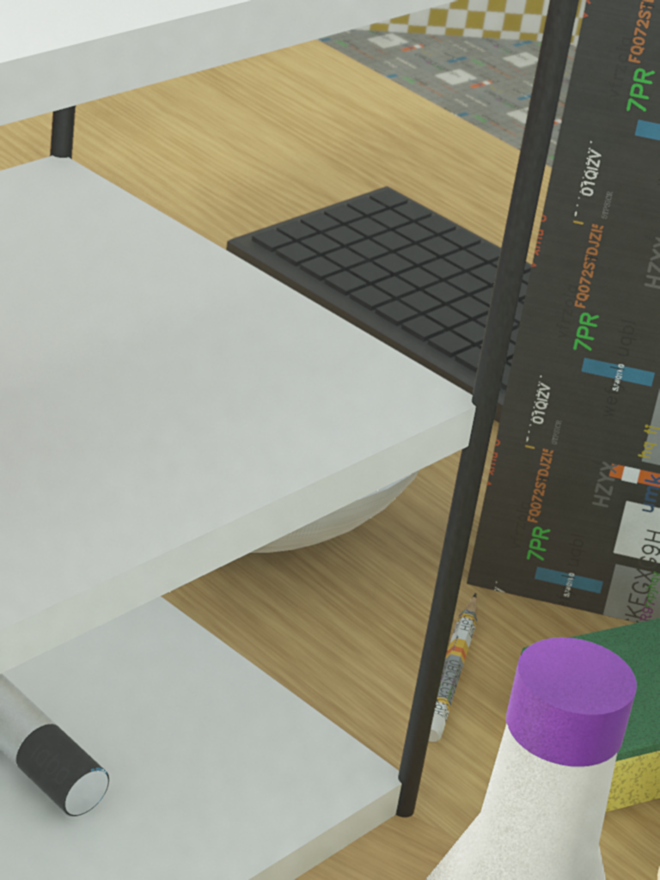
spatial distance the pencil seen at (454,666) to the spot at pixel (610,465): 0.109 m.
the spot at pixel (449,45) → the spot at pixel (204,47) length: 2.942 m.
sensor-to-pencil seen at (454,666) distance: 0.892 m.
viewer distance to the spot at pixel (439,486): 1.019 m.
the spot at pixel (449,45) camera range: 3.423 m.
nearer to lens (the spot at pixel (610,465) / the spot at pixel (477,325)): The spot at pixel (610,465).
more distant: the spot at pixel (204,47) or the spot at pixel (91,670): The spot at pixel (91,670).
